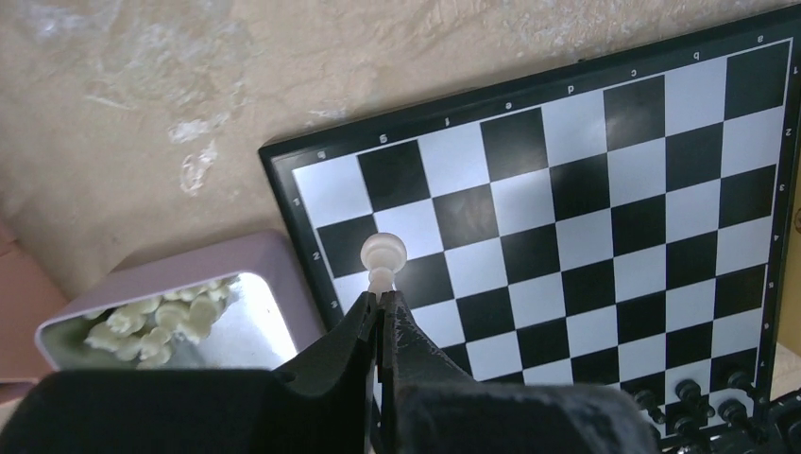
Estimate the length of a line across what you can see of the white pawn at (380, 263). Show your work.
Actual size ~ 1.7 cm
Opposite edges: (361, 253), (396, 271)
Size in pixels = sqrt((396 - 361)**2 + (271 - 253)**2) = 39 px
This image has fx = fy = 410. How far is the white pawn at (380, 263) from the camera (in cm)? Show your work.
Depth = focal length * actual size / size in pixels = 410 * 1.7 / 39 = 17.9 cm
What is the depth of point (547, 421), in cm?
3.1
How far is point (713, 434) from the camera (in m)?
0.295
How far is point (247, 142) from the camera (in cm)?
21.2
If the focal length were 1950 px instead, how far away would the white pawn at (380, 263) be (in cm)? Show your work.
Depth = focal length * actual size / size in pixels = 1950 * 1.7 / 39 = 85.0 cm
